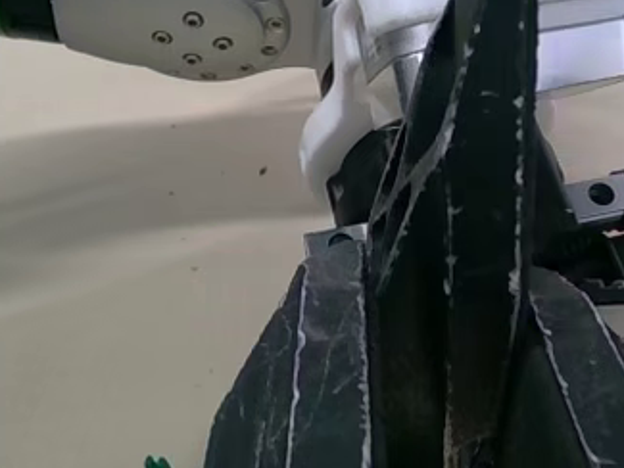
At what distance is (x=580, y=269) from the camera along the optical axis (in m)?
0.152

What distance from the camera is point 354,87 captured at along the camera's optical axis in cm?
16.3

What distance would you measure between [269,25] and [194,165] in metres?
0.077

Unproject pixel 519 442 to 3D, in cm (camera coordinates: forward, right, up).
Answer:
(7.3, 2.0, -2.0)

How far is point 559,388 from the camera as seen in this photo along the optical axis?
66mm

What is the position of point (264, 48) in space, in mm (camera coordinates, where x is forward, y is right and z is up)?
(214, -13, 53)

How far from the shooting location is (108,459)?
18.9 cm

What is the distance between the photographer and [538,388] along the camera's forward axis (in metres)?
0.069

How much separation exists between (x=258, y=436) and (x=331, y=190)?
116 millimetres

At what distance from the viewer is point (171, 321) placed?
21.9 cm

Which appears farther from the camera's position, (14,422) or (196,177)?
(196,177)

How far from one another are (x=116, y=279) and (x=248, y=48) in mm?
80

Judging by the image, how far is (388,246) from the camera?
78mm

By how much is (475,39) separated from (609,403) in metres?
0.034

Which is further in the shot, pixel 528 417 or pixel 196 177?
pixel 196 177

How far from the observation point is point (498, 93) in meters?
0.067

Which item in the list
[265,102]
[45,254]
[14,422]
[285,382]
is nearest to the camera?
[285,382]

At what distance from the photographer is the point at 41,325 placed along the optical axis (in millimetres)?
224

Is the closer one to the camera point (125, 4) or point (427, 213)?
point (427, 213)

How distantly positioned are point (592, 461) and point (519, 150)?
0.027m

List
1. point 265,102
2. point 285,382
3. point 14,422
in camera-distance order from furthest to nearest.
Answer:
point 265,102 > point 14,422 > point 285,382

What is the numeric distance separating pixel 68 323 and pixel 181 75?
78 millimetres

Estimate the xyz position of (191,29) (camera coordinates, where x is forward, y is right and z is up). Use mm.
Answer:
(208, -33, 56)
